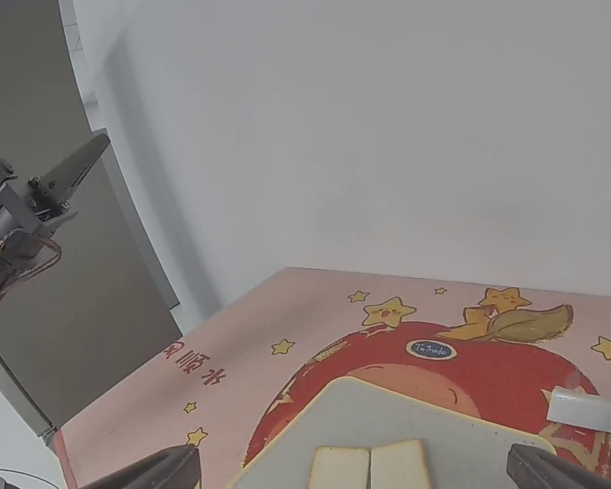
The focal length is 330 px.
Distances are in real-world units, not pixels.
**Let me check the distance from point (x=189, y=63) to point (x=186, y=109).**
~3.3 inches

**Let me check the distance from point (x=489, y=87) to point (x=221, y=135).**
~16.5 inches

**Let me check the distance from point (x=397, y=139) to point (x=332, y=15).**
~6.6 inches

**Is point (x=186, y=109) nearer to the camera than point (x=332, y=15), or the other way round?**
Point (x=332, y=15)

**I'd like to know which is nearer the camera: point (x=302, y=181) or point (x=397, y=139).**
Point (x=397, y=139)

